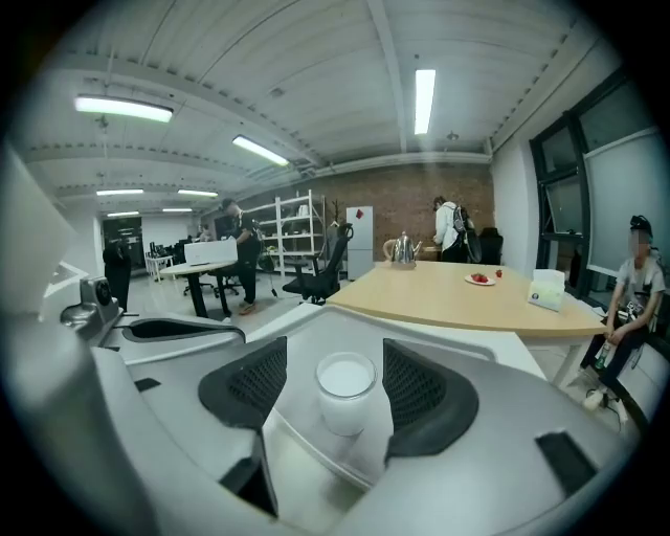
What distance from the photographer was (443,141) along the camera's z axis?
2299mm

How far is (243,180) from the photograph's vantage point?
13.254 feet

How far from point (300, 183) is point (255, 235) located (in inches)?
107.51

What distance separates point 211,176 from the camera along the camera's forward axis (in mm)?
3344

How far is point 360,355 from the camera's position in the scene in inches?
9.80

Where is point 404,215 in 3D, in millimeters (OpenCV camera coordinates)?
(1468, -1046, 3151)

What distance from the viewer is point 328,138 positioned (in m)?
2.536

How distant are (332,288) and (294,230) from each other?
2.914m

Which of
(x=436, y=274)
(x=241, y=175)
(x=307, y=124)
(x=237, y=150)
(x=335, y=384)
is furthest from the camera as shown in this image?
(x=241, y=175)

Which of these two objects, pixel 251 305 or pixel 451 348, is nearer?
pixel 451 348

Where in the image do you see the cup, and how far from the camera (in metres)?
(345, 392), 0.179 metres

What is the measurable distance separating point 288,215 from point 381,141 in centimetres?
283.4

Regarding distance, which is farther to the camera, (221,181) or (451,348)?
(221,181)

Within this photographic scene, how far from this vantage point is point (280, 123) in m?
1.949

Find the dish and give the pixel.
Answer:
(314, 326)

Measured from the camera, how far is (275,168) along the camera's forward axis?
3.366 meters

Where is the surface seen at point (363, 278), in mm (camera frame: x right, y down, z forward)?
(142, 76, 792)

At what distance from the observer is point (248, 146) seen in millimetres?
1955

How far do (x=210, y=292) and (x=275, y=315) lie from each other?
2.009 meters
